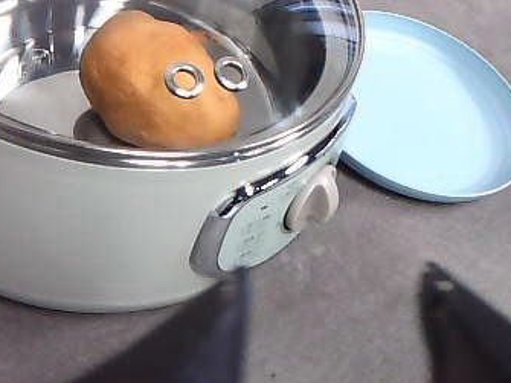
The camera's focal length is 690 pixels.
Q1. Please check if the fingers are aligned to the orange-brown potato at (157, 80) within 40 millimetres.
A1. No

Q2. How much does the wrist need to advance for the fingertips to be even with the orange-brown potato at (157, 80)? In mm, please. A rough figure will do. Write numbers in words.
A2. Two hundred fifteen millimetres

